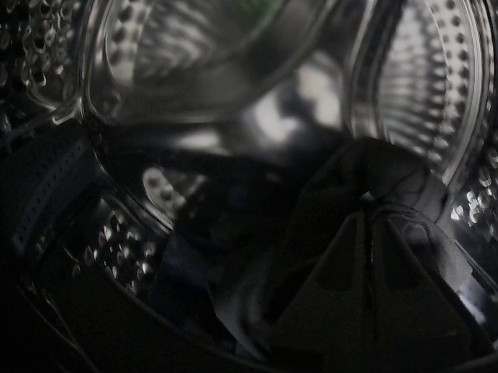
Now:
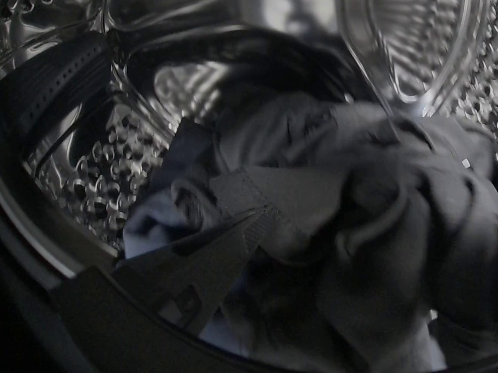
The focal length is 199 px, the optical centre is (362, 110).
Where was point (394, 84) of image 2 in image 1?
hidden
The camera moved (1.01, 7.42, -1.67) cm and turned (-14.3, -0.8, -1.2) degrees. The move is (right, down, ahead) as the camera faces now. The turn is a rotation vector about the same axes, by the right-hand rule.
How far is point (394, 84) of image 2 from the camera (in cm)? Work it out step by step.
Match in image 1: hidden, so can't triangulate
Depth by eye ~ 28.6 cm
